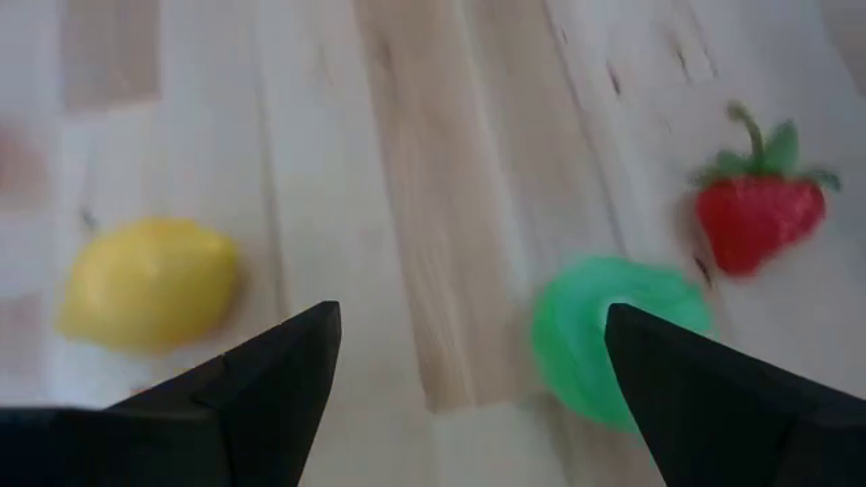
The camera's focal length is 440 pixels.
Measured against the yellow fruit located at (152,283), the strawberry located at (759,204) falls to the right in the image.
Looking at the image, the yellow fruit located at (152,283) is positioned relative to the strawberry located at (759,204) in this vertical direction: down.
